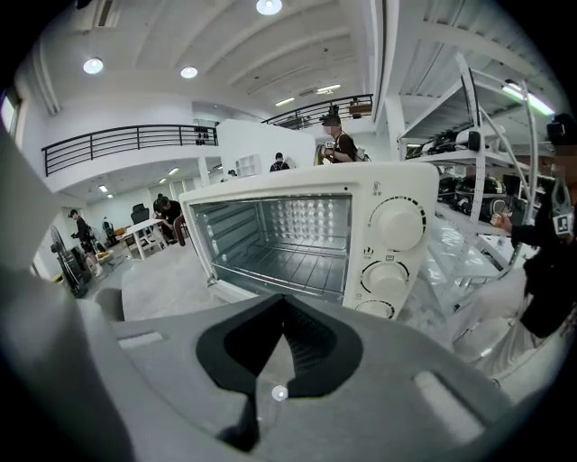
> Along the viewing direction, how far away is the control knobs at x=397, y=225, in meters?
About 0.090 meters
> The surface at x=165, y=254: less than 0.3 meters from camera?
No
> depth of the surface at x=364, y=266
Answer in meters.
About 0.130 meters
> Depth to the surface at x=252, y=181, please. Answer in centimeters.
About 15.3 centimeters
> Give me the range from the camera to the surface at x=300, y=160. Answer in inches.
About 139.1 inches
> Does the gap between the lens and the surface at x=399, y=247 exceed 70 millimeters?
Yes
